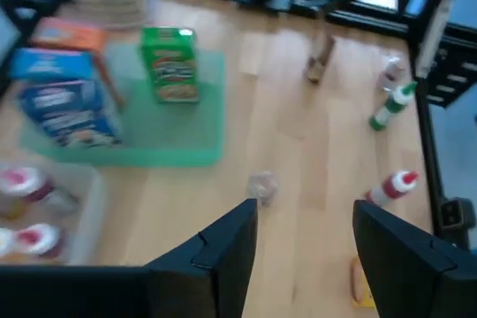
### How far to go forward till I'm level with the small green cereal carton located at 168,43? I need it in centimeters. Leave out the unit.
31.7

### How far to go forward till I'm level with the white cap located at 47,232? I need it in centimeters. Leave out the unit.
15.2

### How far to go forward till I'm level with the green bottle located at 400,98? I need it in centimeters. Leave out the unit.
37.5

### sideways move needed to align with the small green cereal carton located at 168,43? I need it in centimeters. Leave out the unit. Count right as positive.
-16.0

